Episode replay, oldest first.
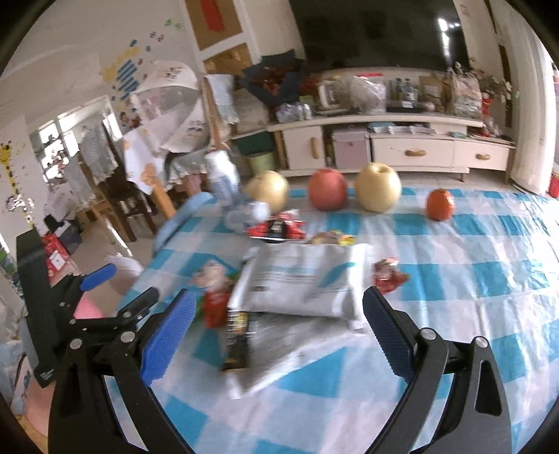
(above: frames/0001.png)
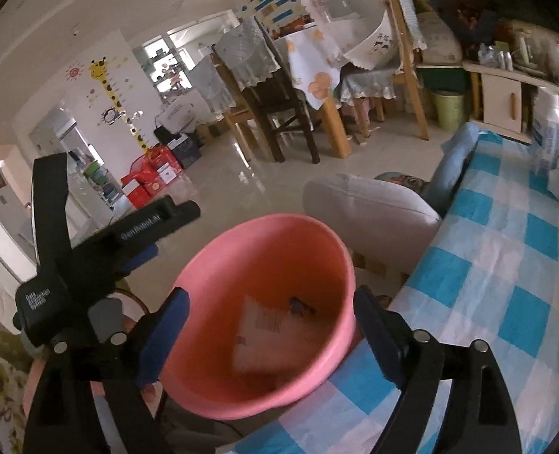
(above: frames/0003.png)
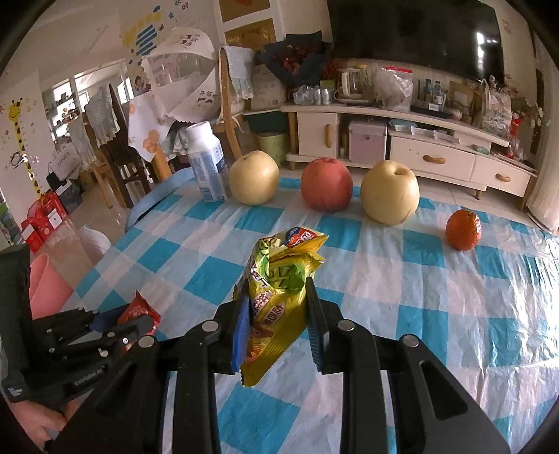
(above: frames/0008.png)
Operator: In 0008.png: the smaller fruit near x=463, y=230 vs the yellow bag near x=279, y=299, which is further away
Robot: smaller fruit
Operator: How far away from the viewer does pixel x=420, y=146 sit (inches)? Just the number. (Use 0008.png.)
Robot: 37.1
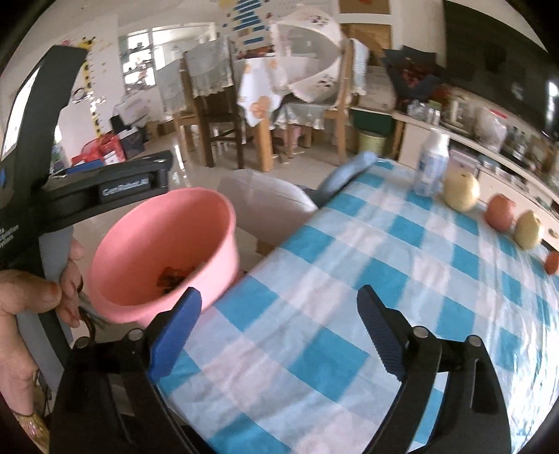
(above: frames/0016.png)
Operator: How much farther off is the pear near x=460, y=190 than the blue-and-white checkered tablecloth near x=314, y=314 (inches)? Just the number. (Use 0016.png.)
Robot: 3.3
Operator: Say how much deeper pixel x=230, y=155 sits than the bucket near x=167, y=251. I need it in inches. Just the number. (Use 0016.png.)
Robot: 54.2
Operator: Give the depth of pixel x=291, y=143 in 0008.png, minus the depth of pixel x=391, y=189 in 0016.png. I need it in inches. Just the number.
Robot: 37.1
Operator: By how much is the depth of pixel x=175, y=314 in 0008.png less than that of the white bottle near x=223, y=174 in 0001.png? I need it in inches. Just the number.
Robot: 7.0
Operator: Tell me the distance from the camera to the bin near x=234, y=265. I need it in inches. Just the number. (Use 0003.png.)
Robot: 11.7
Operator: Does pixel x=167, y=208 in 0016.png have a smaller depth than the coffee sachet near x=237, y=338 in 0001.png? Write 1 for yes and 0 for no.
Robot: 0
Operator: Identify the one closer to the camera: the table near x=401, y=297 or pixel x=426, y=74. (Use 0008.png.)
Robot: table near x=401, y=297
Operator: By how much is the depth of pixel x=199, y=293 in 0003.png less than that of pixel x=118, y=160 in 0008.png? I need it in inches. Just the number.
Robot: 34.9
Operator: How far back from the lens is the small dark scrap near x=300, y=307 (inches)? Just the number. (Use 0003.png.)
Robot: 13.8
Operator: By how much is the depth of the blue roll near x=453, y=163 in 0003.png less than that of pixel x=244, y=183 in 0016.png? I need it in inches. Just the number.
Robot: 5.6
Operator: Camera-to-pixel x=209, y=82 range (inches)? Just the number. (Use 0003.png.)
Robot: 50.7
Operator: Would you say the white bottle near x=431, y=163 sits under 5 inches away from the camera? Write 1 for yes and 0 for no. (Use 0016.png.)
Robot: 0
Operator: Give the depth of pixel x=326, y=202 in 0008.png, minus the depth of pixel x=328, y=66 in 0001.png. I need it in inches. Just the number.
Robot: -32.7
